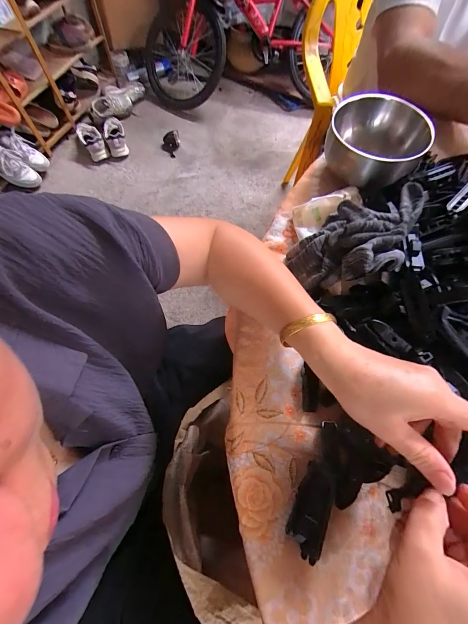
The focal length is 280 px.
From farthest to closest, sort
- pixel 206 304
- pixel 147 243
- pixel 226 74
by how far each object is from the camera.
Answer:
pixel 226 74 → pixel 206 304 → pixel 147 243

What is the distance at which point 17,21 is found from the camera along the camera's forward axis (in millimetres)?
906

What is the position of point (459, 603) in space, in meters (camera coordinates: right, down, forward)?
(0.133, 0.172, 0.164)

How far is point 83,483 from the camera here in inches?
9.72

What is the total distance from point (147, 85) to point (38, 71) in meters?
0.470

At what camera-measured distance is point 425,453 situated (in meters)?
0.198

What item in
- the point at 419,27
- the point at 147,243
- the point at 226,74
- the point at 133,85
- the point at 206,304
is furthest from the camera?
the point at 226,74

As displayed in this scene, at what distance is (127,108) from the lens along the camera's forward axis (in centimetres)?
128.5

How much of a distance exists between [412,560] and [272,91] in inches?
76.86

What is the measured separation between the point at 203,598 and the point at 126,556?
136mm

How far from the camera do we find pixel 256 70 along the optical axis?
1.444 metres

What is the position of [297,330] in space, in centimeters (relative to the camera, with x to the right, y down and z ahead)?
(5.7, 1.6, 24.8)

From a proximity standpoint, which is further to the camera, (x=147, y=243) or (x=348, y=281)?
(x=348, y=281)

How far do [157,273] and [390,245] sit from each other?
0.254m

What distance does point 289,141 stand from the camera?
152.7 cm

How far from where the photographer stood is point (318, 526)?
0.233 metres

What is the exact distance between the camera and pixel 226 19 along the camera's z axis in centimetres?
122.2

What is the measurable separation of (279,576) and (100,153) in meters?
1.519

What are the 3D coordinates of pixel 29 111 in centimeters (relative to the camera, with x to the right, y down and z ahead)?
(-86.0, -84.5, 117.2)

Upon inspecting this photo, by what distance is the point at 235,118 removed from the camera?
1466 millimetres

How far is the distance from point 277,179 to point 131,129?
73.8 cm

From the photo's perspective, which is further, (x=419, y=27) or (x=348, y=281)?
(x=419, y=27)

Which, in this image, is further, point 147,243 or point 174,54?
point 174,54
